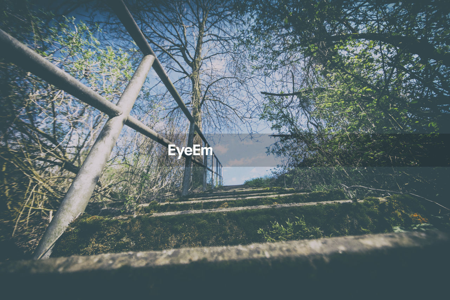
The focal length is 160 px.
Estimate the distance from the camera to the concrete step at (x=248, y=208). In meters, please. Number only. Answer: 0.808
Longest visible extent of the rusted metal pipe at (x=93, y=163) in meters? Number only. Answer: 0.849
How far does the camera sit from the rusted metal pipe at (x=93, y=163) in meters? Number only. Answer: 0.598
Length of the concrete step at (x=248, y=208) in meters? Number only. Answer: 1.294
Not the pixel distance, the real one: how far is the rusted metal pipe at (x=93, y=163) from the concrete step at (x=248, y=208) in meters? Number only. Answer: 0.677
